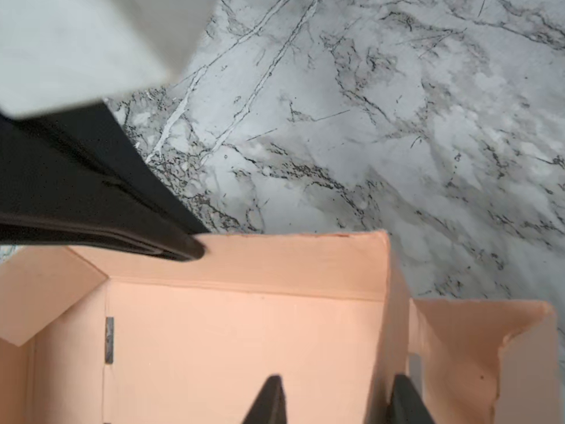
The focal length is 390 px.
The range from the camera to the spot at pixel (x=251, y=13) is thirty-two centimetres.
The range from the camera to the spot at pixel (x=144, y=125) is thirty-one centimetres.
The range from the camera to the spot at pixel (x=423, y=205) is twenty centimetres.
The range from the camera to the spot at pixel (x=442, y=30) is twenty-four centimetres.
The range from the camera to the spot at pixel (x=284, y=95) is twenty-seven centimetres.
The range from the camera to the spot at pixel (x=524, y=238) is eighteen centimetres.
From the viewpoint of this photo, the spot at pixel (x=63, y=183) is nine centimetres away.
